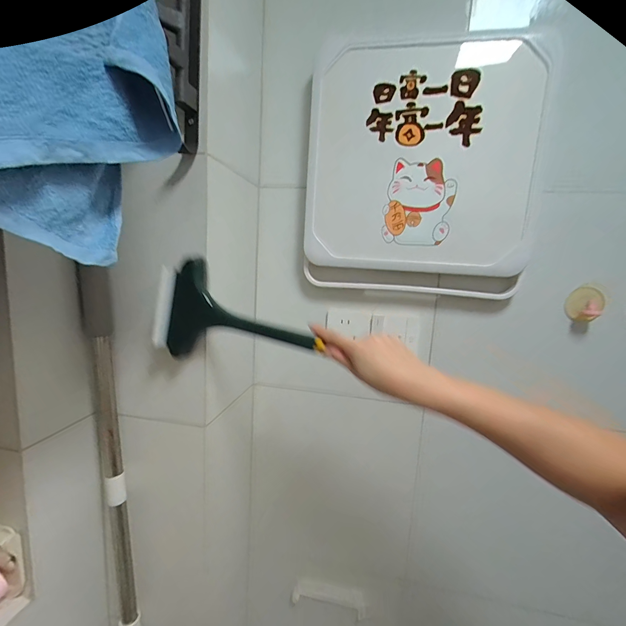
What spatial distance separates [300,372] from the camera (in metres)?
0.68

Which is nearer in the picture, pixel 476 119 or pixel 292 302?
pixel 476 119

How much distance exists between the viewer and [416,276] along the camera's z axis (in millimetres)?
586

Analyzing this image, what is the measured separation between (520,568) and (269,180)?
3.150 ft

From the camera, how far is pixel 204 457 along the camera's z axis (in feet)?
1.73

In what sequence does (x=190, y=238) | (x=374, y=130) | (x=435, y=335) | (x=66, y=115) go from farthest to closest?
(x=435, y=335) → (x=374, y=130) → (x=190, y=238) → (x=66, y=115)

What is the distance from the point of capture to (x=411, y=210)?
55.1 centimetres

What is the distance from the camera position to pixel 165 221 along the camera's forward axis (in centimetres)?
47.4

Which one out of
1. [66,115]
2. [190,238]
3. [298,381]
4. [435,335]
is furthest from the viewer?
[298,381]

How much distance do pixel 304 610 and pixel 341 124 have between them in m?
1.01

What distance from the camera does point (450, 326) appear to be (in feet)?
2.01

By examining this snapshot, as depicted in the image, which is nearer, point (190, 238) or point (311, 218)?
point (190, 238)

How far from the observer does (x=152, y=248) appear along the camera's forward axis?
47.6 centimetres

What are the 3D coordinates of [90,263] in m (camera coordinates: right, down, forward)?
(-0.187, -0.042, 0.279)

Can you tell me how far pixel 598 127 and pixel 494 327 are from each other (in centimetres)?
32.3

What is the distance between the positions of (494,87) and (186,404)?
849mm

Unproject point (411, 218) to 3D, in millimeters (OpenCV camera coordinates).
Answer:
(166, -157, 552)

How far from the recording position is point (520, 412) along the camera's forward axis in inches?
12.89

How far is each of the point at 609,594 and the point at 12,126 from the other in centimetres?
108.5

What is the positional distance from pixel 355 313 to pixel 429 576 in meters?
0.60

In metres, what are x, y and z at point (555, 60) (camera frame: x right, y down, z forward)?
(0.339, -0.352, 0.460)

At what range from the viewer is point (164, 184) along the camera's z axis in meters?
0.47

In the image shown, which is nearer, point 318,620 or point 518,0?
point 518,0
